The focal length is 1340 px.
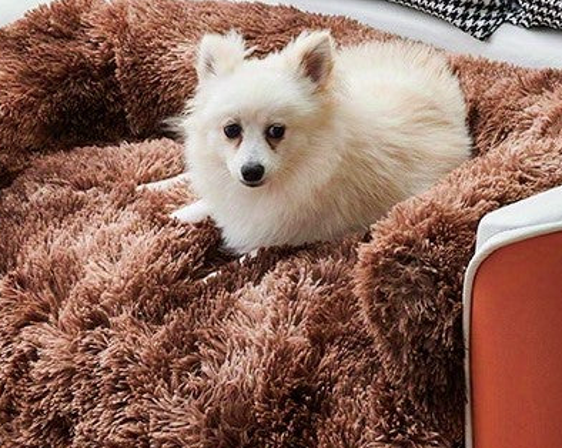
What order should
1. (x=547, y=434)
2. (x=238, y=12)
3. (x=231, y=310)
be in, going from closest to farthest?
1. (x=547, y=434)
2. (x=231, y=310)
3. (x=238, y=12)

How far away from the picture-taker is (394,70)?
196 centimetres

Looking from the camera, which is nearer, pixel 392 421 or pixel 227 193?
pixel 392 421

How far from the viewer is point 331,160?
174 cm

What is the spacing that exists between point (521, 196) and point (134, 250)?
20.4 inches

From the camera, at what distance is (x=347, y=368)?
1447mm

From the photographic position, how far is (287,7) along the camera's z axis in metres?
2.28

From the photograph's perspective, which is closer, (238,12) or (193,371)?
(193,371)

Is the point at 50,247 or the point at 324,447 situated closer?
the point at 324,447

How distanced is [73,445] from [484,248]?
56 centimetres

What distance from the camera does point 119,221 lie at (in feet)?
5.96

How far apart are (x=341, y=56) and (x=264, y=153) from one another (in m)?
0.39

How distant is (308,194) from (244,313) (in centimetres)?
24

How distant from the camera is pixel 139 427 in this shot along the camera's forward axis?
4.92 ft

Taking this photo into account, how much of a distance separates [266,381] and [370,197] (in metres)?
0.40

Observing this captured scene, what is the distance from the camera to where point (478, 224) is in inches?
54.9

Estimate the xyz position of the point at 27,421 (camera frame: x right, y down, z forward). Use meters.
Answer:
(-0.31, 0.24, 1.62)

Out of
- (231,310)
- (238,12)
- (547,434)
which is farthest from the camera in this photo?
(238,12)

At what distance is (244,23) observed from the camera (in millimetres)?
2211

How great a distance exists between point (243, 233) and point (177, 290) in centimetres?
16

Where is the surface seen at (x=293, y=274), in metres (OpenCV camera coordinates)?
(0.01, 0.06, 1.62)

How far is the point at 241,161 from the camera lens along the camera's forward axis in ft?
5.59

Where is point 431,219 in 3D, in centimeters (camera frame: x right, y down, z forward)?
(16, -1, 139)
